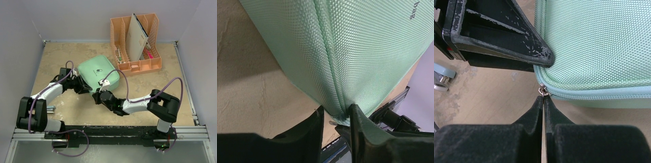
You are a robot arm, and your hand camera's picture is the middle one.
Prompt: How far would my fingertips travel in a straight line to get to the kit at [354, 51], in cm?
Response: 6.6 centimetres

